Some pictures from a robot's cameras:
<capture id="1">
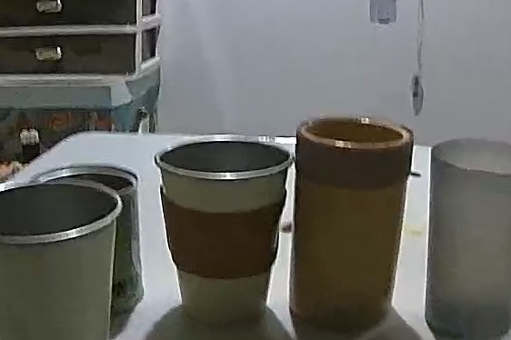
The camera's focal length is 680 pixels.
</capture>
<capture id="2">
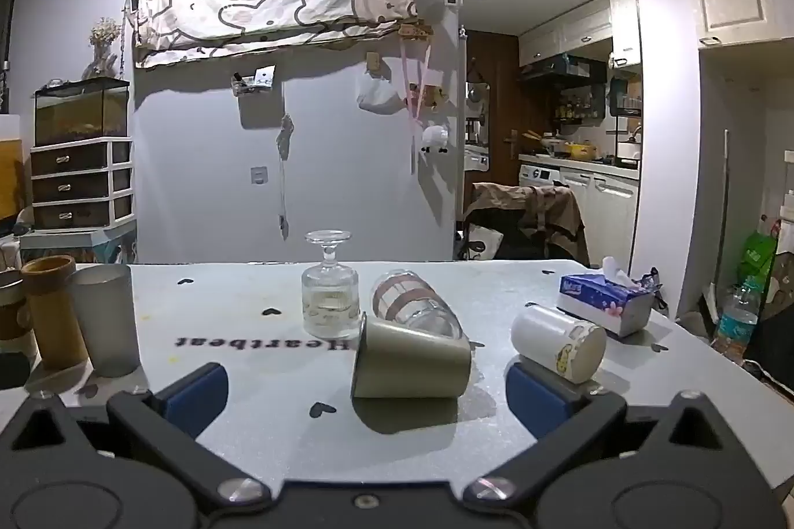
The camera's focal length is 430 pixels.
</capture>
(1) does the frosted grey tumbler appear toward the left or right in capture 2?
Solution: left
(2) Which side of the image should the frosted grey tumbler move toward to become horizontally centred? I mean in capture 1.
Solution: left
